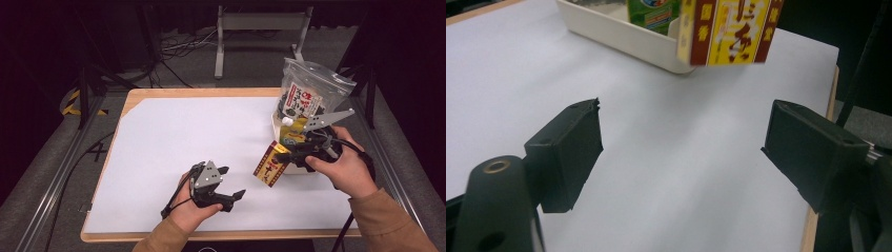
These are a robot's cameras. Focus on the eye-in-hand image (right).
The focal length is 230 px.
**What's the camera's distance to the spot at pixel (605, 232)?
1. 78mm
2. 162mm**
2. 162mm

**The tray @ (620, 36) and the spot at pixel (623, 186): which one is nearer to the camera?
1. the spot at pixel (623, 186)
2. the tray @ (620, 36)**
1. the spot at pixel (623, 186)

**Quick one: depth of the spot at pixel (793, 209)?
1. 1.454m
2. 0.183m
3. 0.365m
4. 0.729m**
2. 0.183m

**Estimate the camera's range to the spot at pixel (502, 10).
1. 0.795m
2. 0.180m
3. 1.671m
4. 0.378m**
4. 0.378m

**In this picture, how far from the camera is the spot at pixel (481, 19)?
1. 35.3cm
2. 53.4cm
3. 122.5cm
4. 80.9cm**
1. 35.3cm

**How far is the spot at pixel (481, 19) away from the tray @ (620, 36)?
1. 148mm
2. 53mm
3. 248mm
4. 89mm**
3. 248mm

